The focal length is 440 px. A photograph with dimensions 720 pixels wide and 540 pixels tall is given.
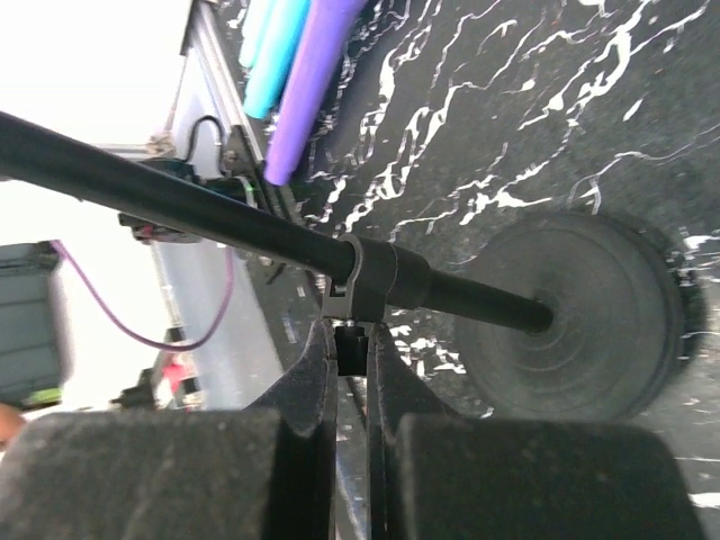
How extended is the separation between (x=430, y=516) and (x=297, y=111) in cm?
39.7

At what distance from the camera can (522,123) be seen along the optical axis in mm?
251

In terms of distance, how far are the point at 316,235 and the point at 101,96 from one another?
736 mm

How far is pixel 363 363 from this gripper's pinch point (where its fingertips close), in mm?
44

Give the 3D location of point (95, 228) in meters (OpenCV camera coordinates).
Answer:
(-0.267, -0.046, 0.440)

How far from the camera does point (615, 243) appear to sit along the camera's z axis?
20.2cm

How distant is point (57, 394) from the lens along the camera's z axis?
197.5 centimetres

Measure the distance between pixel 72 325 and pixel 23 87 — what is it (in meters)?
1.58

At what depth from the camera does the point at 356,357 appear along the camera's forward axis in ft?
0.38

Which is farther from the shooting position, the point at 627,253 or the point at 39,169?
the point at 627,253

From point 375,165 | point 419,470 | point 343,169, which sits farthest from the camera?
point 343,169

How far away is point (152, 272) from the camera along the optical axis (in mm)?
1040

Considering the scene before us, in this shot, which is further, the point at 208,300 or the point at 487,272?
the point at 208,300

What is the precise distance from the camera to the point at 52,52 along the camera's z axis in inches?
23.66

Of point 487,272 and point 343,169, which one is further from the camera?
point 343,169

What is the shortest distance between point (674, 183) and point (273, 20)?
34.8 centimetres

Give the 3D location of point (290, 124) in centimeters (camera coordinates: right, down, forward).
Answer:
(-6.3, -13.6, 39.8)

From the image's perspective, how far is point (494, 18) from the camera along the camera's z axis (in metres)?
0.26

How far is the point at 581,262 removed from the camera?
21.1cm

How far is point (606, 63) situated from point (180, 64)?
0.67 meters

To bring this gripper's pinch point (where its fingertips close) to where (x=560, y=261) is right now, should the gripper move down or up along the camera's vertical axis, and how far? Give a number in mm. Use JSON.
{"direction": "up", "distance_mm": 26}

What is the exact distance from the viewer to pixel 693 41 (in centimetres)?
18.5

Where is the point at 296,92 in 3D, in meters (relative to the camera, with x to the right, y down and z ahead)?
(-0.055, -0.156, 0.377)

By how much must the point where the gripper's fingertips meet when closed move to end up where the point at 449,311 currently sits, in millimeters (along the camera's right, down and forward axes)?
(36, -5, 25)

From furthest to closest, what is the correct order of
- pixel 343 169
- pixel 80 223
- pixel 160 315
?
1. pixel 160 315
2. pixel 80 223
3. pixel 343 169

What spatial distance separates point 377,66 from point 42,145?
0.30 m

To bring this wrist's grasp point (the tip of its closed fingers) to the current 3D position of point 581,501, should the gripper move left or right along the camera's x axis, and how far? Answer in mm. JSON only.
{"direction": "right", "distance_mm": 17}
